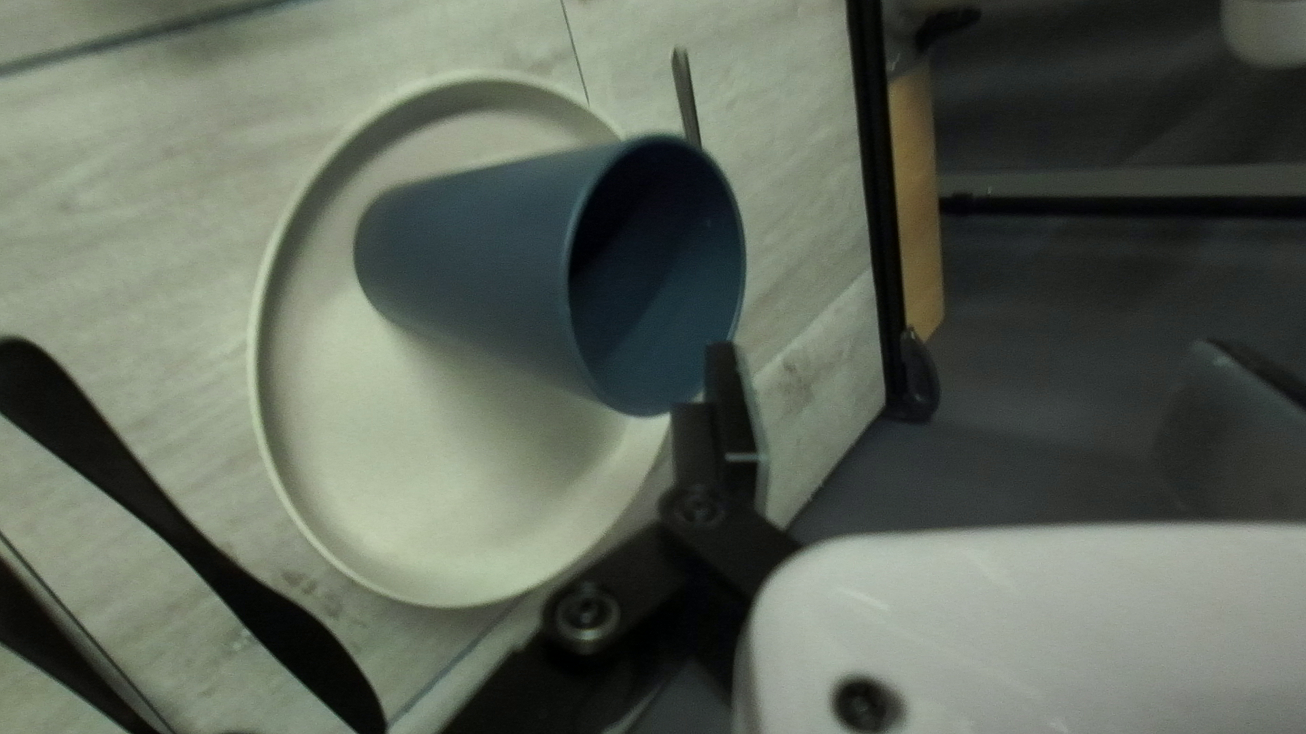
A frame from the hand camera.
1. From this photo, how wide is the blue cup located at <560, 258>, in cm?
7.8 centimetres
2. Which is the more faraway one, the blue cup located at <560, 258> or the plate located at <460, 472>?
the plate
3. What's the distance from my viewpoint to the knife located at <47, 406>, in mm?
244 millimetres
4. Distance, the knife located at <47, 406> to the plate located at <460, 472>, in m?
0.167 metres
